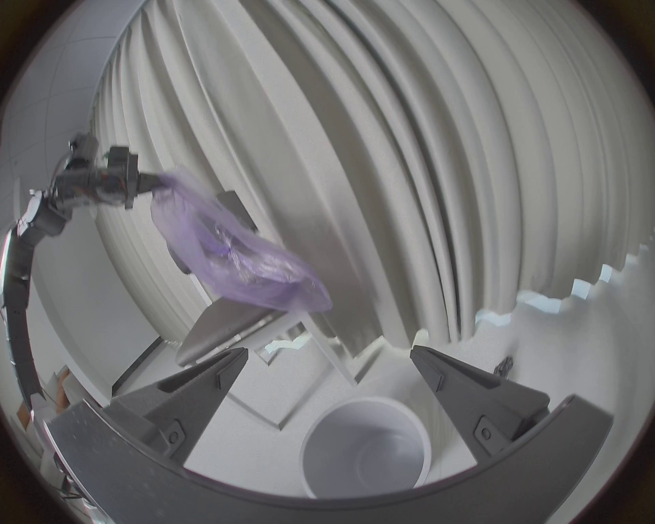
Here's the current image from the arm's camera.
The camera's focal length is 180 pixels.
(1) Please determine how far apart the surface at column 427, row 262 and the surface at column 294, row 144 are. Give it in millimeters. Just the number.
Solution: 460
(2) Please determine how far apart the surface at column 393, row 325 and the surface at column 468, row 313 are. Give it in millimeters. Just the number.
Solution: 232
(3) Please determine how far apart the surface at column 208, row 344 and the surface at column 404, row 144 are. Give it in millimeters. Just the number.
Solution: 594
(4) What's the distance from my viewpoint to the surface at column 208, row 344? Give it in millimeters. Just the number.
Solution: 338
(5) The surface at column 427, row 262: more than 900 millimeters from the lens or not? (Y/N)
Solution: N.
